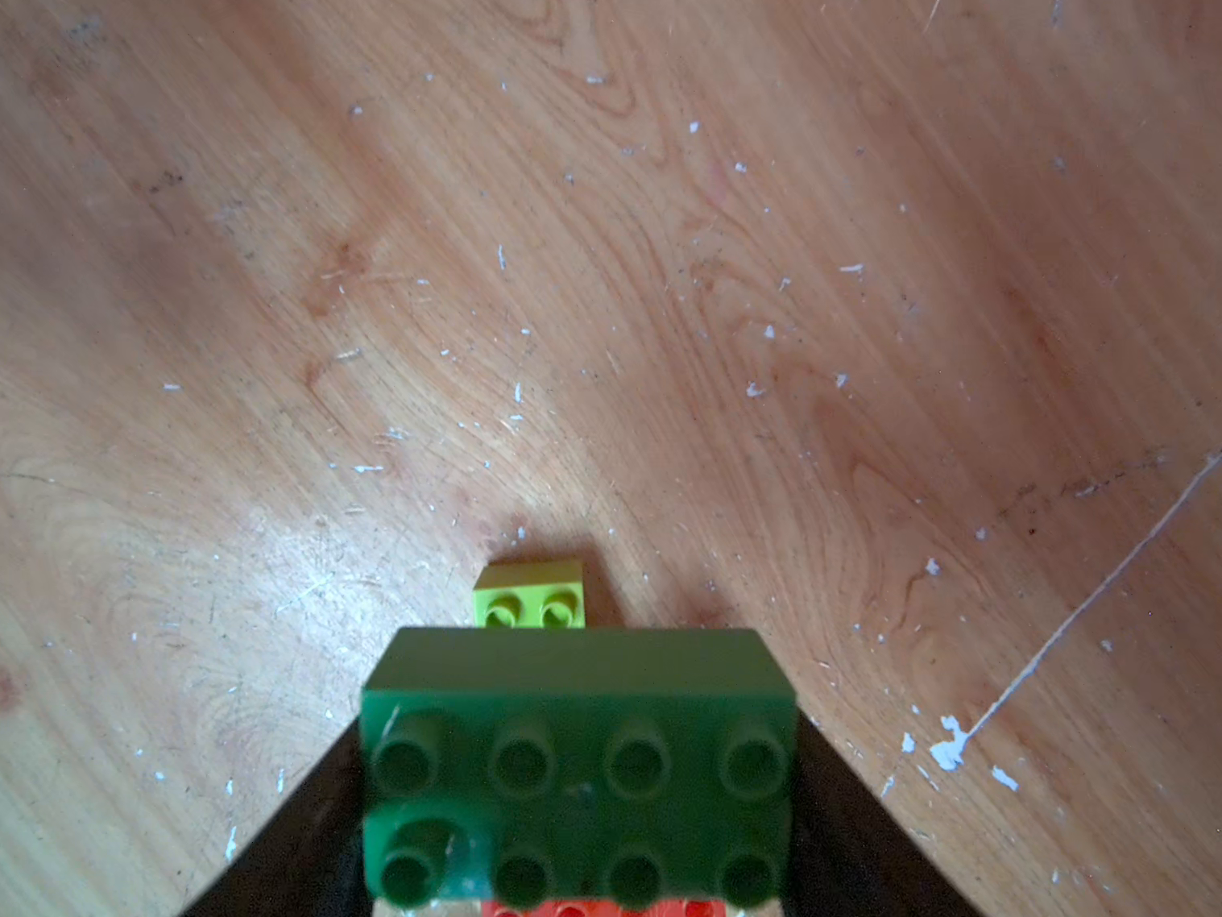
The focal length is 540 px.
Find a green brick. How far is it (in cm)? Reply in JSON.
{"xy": [577, 763], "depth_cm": 7.0}
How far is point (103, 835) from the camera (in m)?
0.182
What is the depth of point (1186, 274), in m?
0.173
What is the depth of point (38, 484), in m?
0.177
